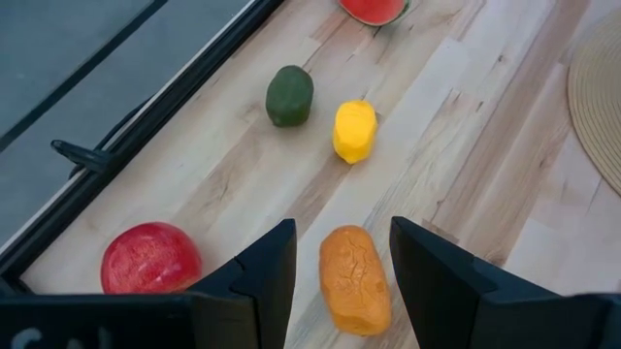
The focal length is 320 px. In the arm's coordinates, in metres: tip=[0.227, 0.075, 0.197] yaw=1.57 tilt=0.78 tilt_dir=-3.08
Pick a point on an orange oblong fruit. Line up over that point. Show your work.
Orange oblong fruit: pixel (354, 285)
Going straight down, the gripper lands at: (338, 283)
Offset right in the picture ≈ 0.013 m
Offset up in the picture ≈ -0.002 m
Picture right, in the arm's axes = (cos(yaw), sin(yaw)) = (cos(1.57), sin(1.57)) = (0.001, 1.000)
Picture up, in the arm's axes = (-sin(yaw), cos(yaw)) = (-1.000, 0.001)
Move = offset right · picture right + offset up · picture up = 0.013 · (0.001, 1.000) + (-0.002) · (-1.000, 0.001) = (0.002, 0.013) m
New position = tip + move = (0.227, 0.075) + (0.002, 0.013) = (0.229, 0.088) m
Distance to move = √(0.002² + 0.013²) = 0.013 m
Lined up before the move (within 0.02 m)? 0.013 < 0.02, so yes
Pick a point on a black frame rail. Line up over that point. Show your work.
Black frame rail: pixel (52, 221)
Going straight down, the gripper lands at: (338, 283)
Offset right in the picture ≈ -0.310 m
Offset up in the picture ≈ 0.070 m
Picture right, in the arm's axes = (cos(yaw), sin(yaw)) = (cos(1.57), sin(1.57)) = (0.001, 1.000)
Picture up, in the arm's axes = (-sin(yaw), cos(yaw)) = (-1.000, 0.001)
Move = offset right · picture right + offset up · picture up = -0.310 · (0.001, 1.000) + 0.070 · (-1.000, 0.001) = (-0.070, -0.310) m
New position = tip + move = (0.227, 0.075) + (-0.070, -0.310) = (0.157, -0.235) m
Distance to move = √((-0.070)² + (-0.310)²) = 0.318 m
Lined up before the move (within 0.02 m)? 0.318 ≥ 0.02, so no
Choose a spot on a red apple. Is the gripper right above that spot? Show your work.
Red apple: pixel (151, 263)
Going straight down, the gripper lands at: (338, 283)
Offset right in the picture ≈ -0.153 m
Offset up in the picture ≈ 0.015 m
Picture right, in the arm's axes = (cos(yaw), sin(yaw)) = (cos(1.57), sin(1.57)) = (0.001, 1.000)
Picture up, in the arm's axes = (-sin(yaw), cos(yaw)) = (-1.000, 0.001)
Move = offset right · picture right + offset up · picture up = -0.153 · (0.001, 1.000) + 0.015 · (-1.000, 0.001) = (-0.015, -0.153) m
New position = tip + move = (0.227, 0.075) + (-0.015, -0.153) = (0.212, -0.078) m
Distance to move = √((-0.015)² + (-0.153)²) = 0.154 m
Lined up (within 0.02 m)? 0.154 ≥ 0.02, so no
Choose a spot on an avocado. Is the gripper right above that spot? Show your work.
Avocado: pixel (289, 88)
Going straight down, the gripper lands at: (338, 283)
Offset right in the picture ≈ -0.047 m
Offset up in the picture ≈ 0.203 m
Picture right, in the arm's axes = (cos(yaw), sin(yaw)) = (cos(1.57), sin(1.57)) = (0.001, 1.000)
Picture up, in the arm's axes = (-sin(yaw), cos(yaw)) = (-1.000, 0.001)
Move = offset right · picture right + offset up · picture up = -0.047 · (0.001, 1.000) + 0.203 · (-1.000, 0.001) = (-0.203, -0.047) m
New position = tip + move = (0.227, 0.075) + (-0.203, -0.047) = (0.024, 0.028) m
Distance to move = √((-0.203)² + (-0.047)²) = 0.208 m
Lined up (within 0.02 m)? 0.208 ≥ 0.02, so no
